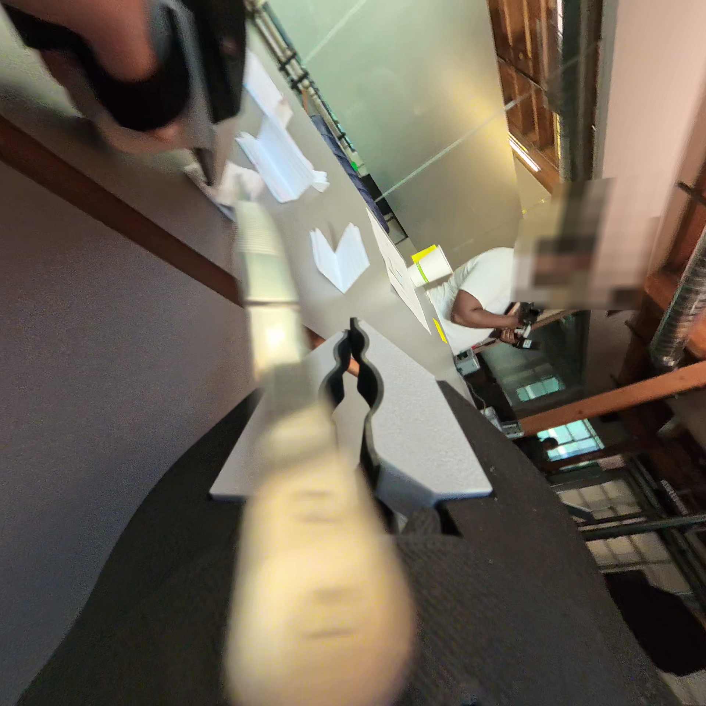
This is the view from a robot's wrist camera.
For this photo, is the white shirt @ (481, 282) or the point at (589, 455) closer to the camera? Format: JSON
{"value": "white shirt @ (481, 282)"}
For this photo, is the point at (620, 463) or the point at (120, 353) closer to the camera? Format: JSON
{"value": "point at (120, 353)"}
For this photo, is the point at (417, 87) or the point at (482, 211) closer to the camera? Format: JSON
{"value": "point at (417, 87)"}
